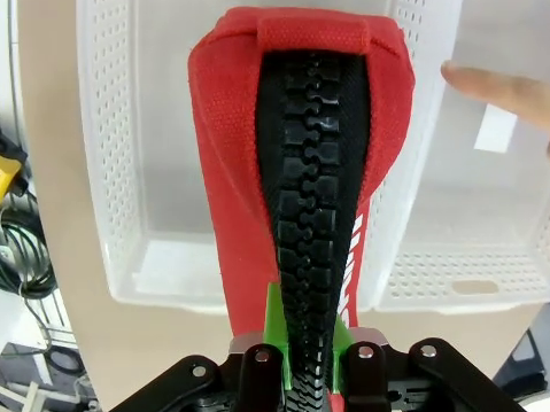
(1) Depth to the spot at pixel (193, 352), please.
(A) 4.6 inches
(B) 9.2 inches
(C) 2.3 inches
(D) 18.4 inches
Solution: D
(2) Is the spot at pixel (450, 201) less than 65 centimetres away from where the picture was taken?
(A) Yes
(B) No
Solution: A
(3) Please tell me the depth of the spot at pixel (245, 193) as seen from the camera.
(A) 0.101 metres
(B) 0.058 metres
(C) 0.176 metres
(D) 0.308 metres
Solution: A
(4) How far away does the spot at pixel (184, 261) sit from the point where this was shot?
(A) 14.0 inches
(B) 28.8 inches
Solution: A
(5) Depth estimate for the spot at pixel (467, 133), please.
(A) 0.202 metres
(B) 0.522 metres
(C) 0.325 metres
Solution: C
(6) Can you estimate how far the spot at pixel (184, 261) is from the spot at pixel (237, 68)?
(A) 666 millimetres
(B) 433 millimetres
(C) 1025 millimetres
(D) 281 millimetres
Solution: D
